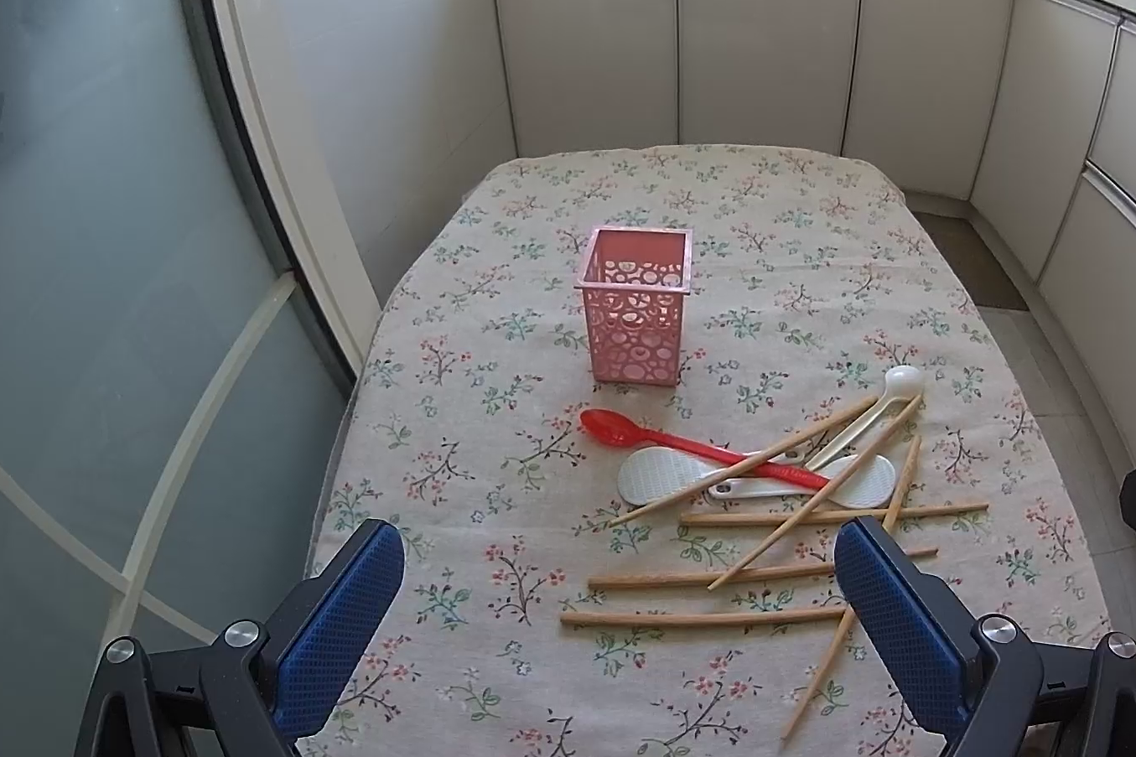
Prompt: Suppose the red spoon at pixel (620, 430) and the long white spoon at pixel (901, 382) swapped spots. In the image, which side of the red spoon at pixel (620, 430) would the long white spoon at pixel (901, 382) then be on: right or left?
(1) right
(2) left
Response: 2

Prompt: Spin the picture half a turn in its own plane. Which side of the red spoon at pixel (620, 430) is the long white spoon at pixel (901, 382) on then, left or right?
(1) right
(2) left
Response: 2

